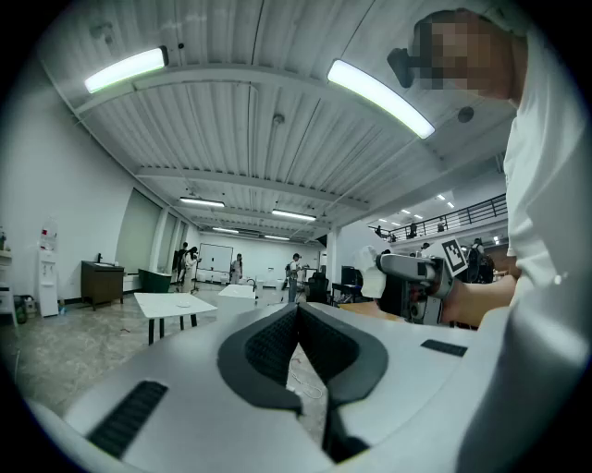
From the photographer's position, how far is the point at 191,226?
498.9cm

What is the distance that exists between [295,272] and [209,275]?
378.4 centimetres

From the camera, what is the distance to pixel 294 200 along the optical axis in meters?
3.698

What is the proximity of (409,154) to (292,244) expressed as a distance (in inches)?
196.90

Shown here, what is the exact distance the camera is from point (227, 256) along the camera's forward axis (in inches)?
185.80

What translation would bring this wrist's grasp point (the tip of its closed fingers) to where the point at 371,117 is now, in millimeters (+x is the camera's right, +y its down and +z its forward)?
(821, -1365, 1053)

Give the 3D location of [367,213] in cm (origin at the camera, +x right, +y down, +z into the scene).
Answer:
(190.0, -58.2, 348.0)

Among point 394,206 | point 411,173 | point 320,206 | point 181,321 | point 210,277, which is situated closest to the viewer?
point 181,321

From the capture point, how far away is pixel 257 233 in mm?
5474

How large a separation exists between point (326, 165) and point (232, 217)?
4052 mm

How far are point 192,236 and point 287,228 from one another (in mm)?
3925

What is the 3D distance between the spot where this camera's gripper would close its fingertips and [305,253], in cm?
605.4

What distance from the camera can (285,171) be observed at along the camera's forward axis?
2498 millimetres

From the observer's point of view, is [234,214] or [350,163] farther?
[234,214]

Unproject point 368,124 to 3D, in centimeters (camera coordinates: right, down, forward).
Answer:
(90.6, -140.8, 136.7)

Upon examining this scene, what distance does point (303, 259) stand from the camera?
6.067 metres

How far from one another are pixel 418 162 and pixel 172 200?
650.8 centimetres

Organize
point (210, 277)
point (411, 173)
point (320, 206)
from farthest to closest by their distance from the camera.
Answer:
point (210, 277), point (320, 206), point (411, 173)

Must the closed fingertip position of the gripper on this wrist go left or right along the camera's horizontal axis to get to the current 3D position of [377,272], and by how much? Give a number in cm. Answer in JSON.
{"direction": "right", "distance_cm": 10.1}

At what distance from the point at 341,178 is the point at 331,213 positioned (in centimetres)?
184.2

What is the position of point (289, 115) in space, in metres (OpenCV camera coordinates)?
(-0.081, -1.460, 1.391)

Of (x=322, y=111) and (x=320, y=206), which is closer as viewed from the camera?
(x=322, y=111)

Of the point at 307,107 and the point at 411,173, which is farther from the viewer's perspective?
the point at 411,173

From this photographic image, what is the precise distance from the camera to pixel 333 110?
127.2 centimetres

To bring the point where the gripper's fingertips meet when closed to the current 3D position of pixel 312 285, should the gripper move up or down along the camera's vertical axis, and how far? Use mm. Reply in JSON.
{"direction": "down", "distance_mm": 1219}

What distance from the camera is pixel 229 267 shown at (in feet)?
15.362

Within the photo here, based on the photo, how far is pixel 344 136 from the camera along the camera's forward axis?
1.620 meters
